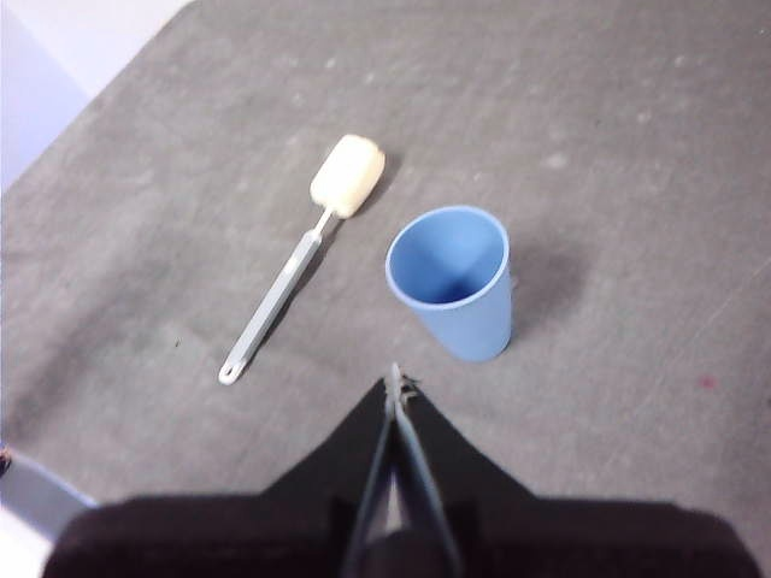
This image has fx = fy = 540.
**Sweeping the cup at pixel x=454, y=279 closer to the brush at pixel x=295, y=259: fingers go on which side of the cup at pixel x=454, y=279, left or right, in the camera view?**
right

**If a pointer moved straight across the picture from right to left, would it pass the brush at pixel x=295, y=259 before the cup at pixel x=454, y=279?**
no

